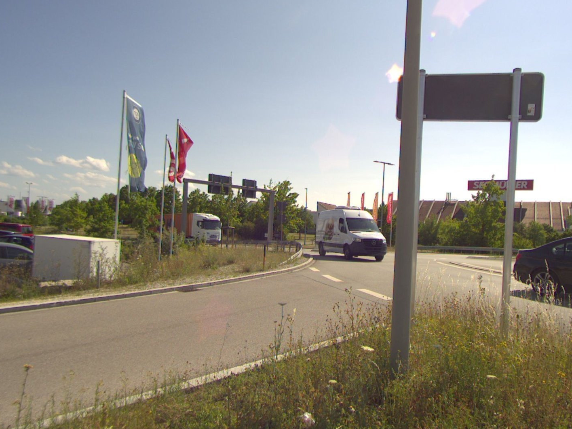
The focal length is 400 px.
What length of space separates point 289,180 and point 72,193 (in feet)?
112

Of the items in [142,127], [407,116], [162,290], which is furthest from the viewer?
[142,127]

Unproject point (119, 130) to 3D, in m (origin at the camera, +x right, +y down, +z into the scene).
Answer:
(-7.08, -3.40, 17.10)

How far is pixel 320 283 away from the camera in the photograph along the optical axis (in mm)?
10022

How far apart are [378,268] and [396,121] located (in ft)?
36.6

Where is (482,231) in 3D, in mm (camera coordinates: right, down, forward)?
(25221, 2090, 50914)

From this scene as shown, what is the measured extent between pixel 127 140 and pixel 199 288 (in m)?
11.1

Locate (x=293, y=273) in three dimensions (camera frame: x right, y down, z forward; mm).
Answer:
(232, 1715, 12051)

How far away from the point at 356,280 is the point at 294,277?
1691mm

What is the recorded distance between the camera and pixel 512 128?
169 inches

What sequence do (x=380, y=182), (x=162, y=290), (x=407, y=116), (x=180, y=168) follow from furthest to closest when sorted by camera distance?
1. (x=380, y=182)
2. (x=180, y=168)
3. (x=162, y=290)
4. (x=407, y=116)

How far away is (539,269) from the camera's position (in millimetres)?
9286

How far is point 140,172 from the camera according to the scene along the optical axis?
1879 centimetres

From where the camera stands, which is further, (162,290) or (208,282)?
(208,282)

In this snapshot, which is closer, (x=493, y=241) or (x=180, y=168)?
(x=180, y=168)

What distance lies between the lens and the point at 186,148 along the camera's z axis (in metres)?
22.5

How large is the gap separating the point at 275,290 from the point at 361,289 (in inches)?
77.5

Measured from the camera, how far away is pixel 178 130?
21695 mm

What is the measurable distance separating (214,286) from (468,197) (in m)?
48.7

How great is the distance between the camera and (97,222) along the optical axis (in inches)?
1484

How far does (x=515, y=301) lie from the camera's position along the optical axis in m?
7.99

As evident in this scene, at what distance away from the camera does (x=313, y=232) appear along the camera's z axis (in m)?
24.5

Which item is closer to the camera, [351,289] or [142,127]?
[351,289]
